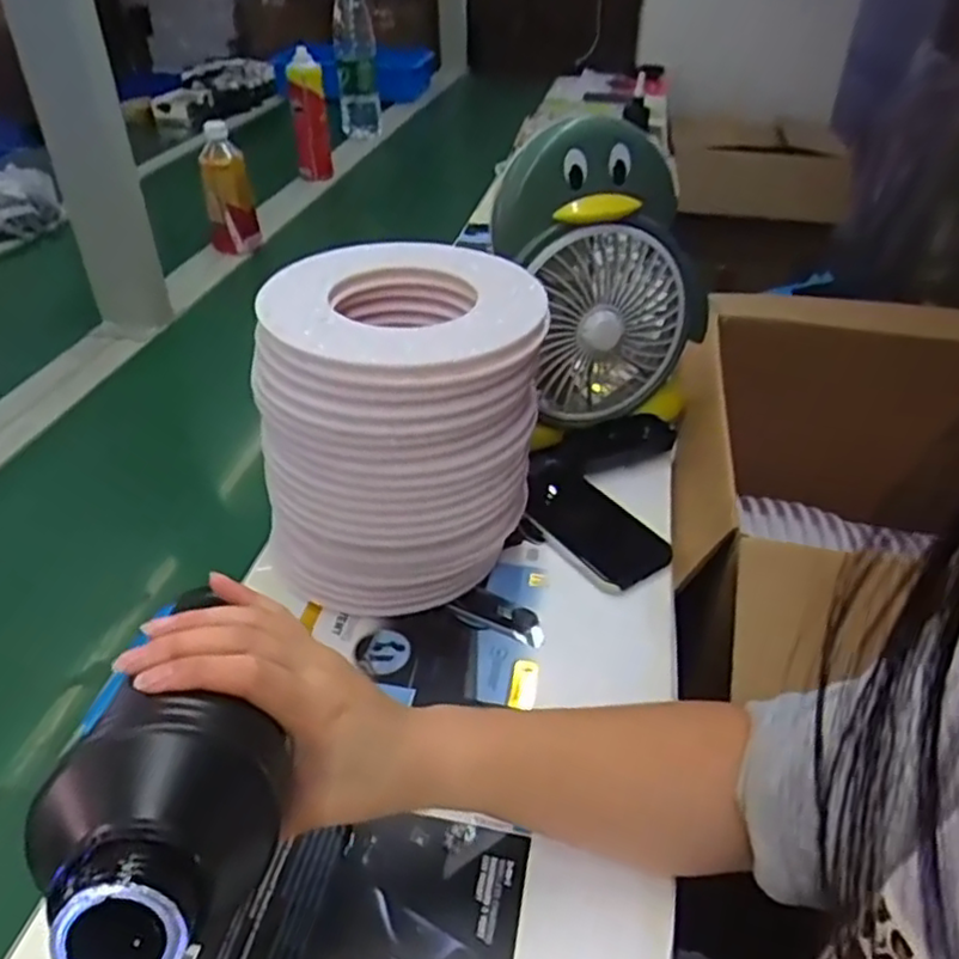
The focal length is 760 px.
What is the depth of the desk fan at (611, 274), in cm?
72.1
